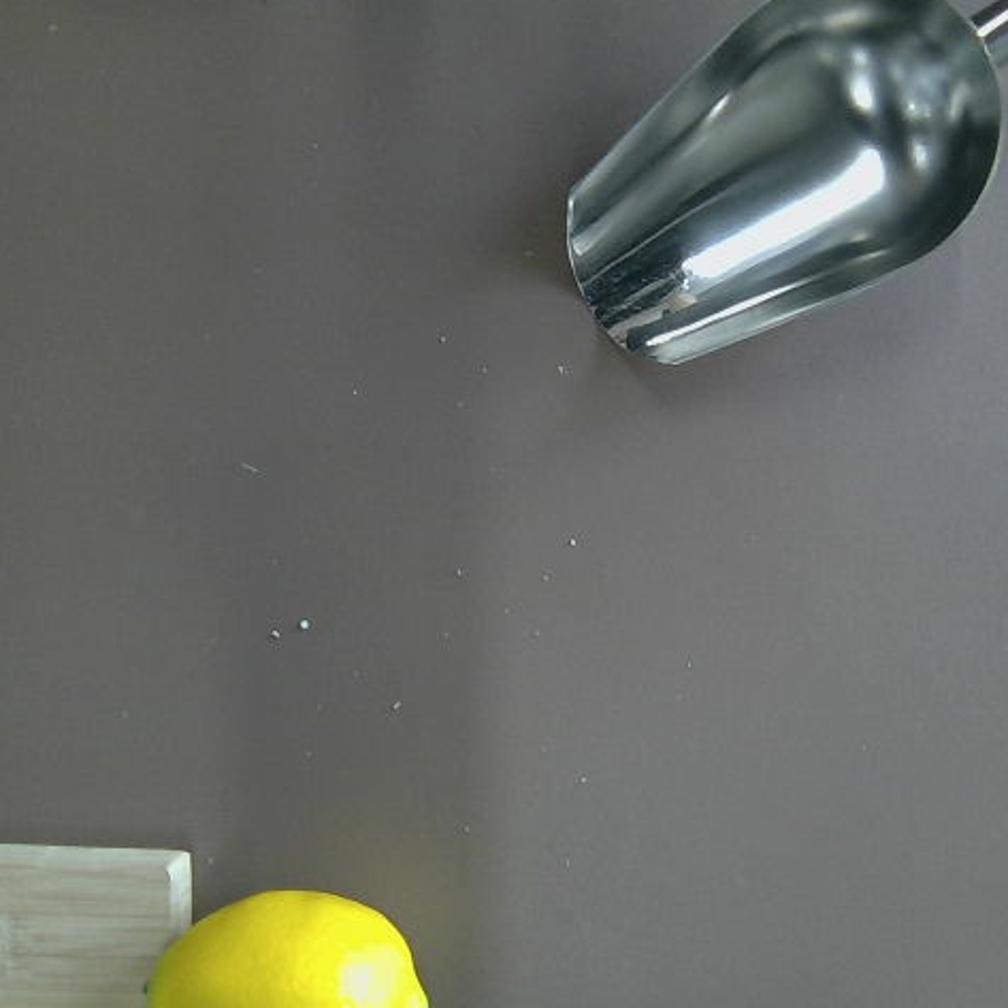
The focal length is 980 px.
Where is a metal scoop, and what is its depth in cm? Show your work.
Pixel: (823, 150)
Endpoints: (735, 30), (943, 238)
Size in the image = √((943 − 735)² + (238 − 30)²) = 294 px
Actual size ≈ 9.5 cm
Depth = focal length × actual size / size in the image = 980 × 9.5 / 294 = 31.7 cm
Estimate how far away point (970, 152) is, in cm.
31.7
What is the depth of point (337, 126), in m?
0.358
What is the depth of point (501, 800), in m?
0.363
